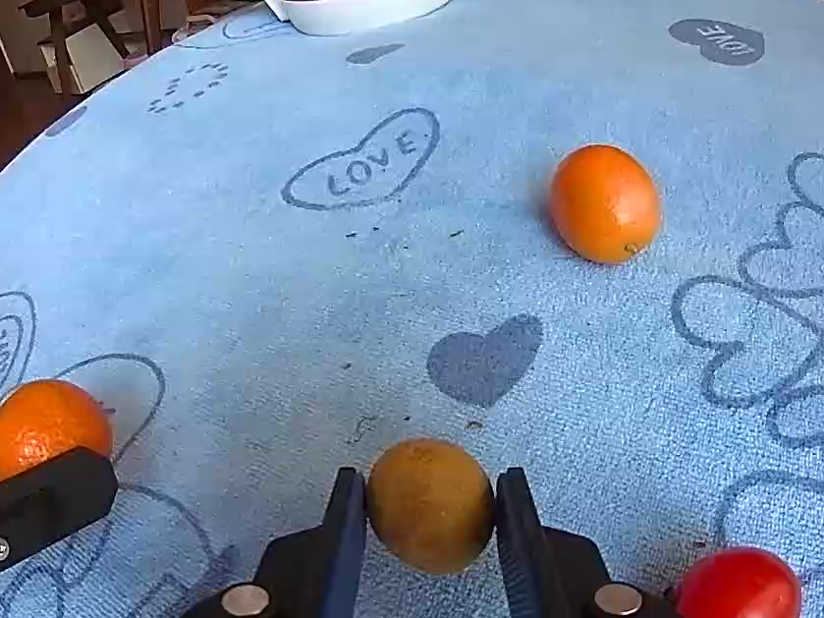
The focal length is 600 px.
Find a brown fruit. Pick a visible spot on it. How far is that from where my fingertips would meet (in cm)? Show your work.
Where the fingertips would meet: at (431, 502), depth ~ 12.9 cm
Brown fruit: at (429, 497), depth ~ 11.4 cm
Ahead = object depth - fingertip depth = 11.4 - 12.9 = -1.5 cm
Right of the fingertips ~ -0.1 cm
Down from the fingertips ~ -0.5 cm
Straight-line distance = sqrt(ahead**2 + right**2 + down**2) = sqrt((-1.5)**2 + (-0.1)**2 + (-0.5)**2) = 1.6 cm
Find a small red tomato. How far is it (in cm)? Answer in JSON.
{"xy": [735, 590], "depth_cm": 10.0}
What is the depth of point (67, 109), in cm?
261.1
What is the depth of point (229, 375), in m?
0.192
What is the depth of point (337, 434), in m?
0.170
